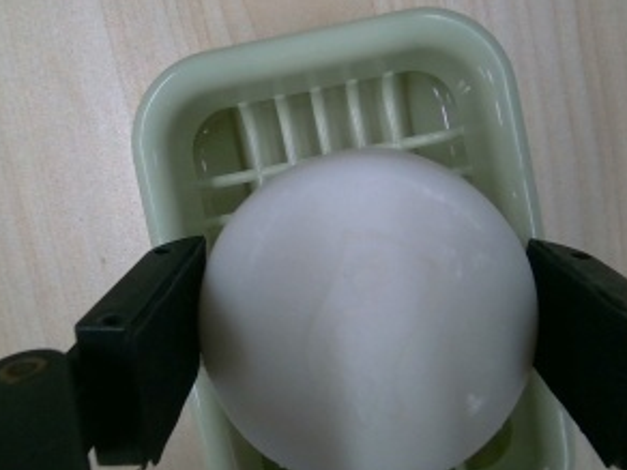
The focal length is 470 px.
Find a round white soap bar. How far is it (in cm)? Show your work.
Pixel: (370, 292)
Endpoints: (200, 317), (535, 317)
Apparent span = 535 - 200 = 335 px
Physical span ≈ 5.6 cm
Depth = focal length · physical span / apparent span = 470 · 5.6 / 335 = 7.9 cm
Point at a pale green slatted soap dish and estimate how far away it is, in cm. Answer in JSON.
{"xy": [237, 129], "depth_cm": 12.1}
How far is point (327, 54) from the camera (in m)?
0.096
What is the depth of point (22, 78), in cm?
12.9
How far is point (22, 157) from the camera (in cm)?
13.1
